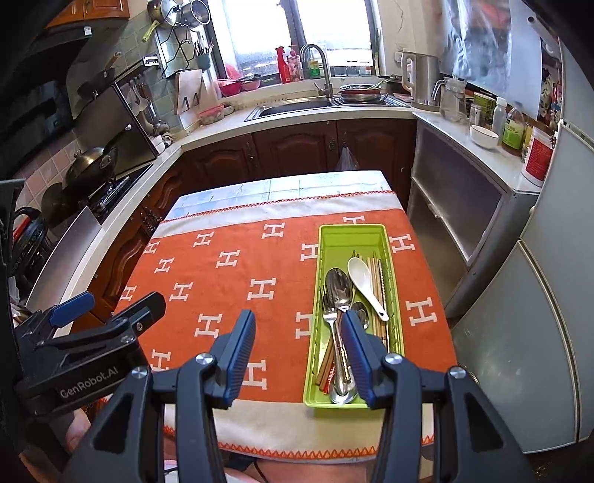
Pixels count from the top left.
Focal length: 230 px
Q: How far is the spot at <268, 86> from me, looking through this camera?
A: Approximately 113.0 cm.
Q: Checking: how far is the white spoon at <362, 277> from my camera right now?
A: It's roughly 35.9 cm from the lens.
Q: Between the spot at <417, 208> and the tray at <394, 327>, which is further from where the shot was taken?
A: That would be the spot at <417, 208>.
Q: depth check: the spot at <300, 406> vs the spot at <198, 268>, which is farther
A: The spot at <198, 268> is farther.
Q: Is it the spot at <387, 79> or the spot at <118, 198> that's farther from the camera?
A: The spot at <387, 79> is farther.
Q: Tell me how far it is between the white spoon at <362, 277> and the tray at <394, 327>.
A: My estimate is 10.6 cm.
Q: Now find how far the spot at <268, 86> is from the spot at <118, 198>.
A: I get 110.5 cm.
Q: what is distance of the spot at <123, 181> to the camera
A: Somewhere near 70.3 cm.
